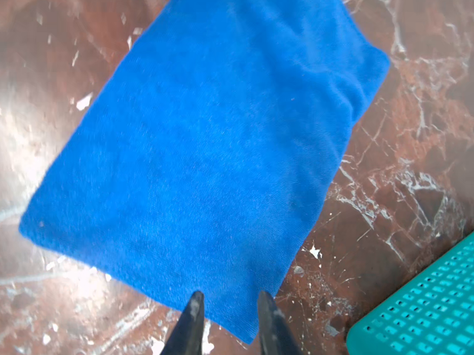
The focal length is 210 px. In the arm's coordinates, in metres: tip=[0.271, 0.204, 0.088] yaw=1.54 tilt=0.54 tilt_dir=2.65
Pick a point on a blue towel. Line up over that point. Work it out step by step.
Blue towel: pixel (181, 192)
Going straight down, the gripper lands at: (202, 250)
Offset right in the image ≈ -0.016 m
Offset up in the image ≈ 0.043 m
Image right, in the arm's axes = (cos(yaw), sin(yaw)) = (cos(1.54), sin(1.54)) = (0.031, 1.000)
Image up, in the arm's axes = (-sin(yaw), cos(yaw)) = (-1.000, 0.031)
Move = offset right × image right + offset up × image up = -0.016 × (0.031, 1.000) + 0.043 × (-1.000, 0.031) = (-0.043, -0.015) m
Goal = tip + move = (0.271, 0.204) + (-0.043, -0.015) = (0.228, 0.189) m
Length of the move = √((-0.043)² + (-0.015)²) = 0.046 m
Lined up already (within 0.02 m)? 0.046 ≥ 0.02, so no
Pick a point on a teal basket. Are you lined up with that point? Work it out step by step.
Teal basket: pixel (459, 317)
Going straight down, the gripper lands at: (202, 250)
Offset right in the image ≈ 0.197 m
Offset up in the image ≈ -0.050 m
Image right, in the arm's axes = (cos(yaw), sin(yaw)) = (cos(1.54), sin(1.54)) = (0.031, 1.000)
Image up, in the arm's axes = (-sin(yaw), cos(yaw)) = (-1.000, 0.031)
Move = offset right × image right + offset up × image up = 0.197 × (0.031, 1.000) + (-0.050) × (-1.000, 0.031) = (0.056, 0.195) m
Goal = tip + move = (0.271, 0.204) + (0.056, 0.195) = (0.327, 0.399) m
Length of the move = √(0.056² + 0.195²) = 0.203 m
Lined up (within 0.02 m)? 0.203 ≥ 0.02, so no
